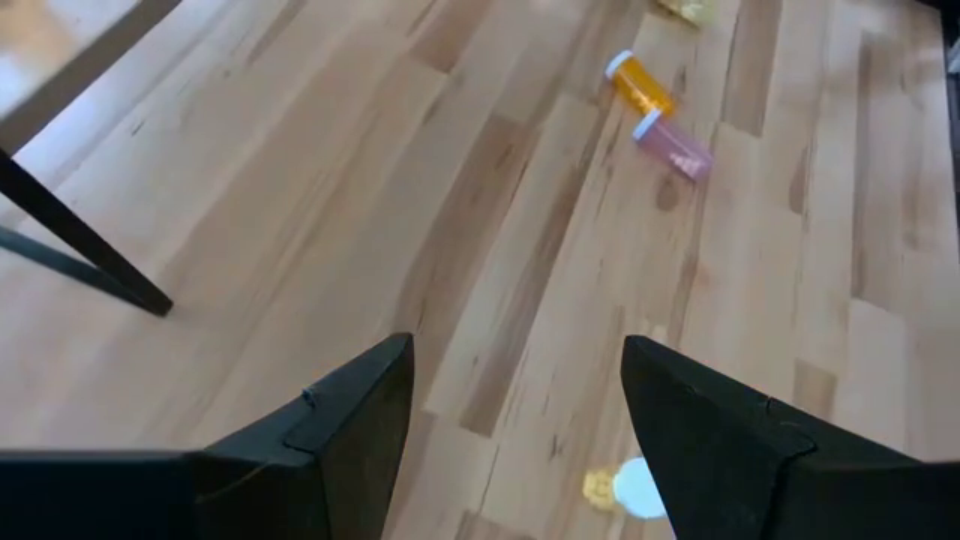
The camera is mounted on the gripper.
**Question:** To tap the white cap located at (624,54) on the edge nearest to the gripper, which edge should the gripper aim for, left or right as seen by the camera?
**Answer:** Left

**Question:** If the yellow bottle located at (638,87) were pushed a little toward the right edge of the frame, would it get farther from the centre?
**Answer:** Yes

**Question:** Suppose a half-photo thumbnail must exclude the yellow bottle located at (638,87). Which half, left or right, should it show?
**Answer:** Left

